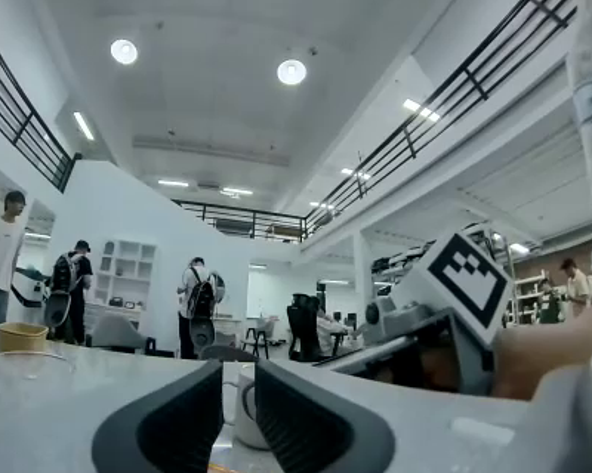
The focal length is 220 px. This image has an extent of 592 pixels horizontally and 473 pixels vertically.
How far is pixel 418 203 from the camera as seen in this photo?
3223 mm

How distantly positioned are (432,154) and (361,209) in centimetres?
148.6

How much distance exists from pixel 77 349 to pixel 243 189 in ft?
26.923

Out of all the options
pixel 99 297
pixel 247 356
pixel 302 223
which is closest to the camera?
pixel 247 356

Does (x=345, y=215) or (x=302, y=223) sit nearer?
(x=345, y=215)

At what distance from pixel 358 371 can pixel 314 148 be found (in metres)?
6.575

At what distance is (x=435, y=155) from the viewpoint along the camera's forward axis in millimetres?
2671

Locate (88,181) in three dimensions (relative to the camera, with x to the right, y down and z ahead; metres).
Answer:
(-4.003, -1.210, 3.175)

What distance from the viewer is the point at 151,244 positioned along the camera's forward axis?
3.256m

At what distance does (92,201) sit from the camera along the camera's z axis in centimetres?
309.1

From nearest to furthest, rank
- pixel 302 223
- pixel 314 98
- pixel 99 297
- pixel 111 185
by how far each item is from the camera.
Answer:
pixel 99 297 → pixel 111 185 → pixel 314 98 → pixel 302 223

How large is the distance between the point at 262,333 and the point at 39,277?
3.437 m

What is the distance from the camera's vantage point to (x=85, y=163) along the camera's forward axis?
10.683 feet

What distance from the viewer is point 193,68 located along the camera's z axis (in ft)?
13.175

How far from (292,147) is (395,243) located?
13.397 feet

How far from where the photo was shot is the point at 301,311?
2.504 meters

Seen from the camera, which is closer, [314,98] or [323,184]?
[314,98]

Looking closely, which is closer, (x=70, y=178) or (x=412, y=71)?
(x=70, y=178)

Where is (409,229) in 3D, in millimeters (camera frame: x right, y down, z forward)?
(2230, -146, 4373)

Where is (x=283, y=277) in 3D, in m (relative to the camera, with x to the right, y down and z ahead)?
(-0.328, 1.124, 6.139)

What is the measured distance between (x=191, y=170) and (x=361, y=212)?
614.8 centimetres

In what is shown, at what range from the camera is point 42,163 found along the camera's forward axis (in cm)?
223.5

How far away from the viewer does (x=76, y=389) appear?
0.208 metres
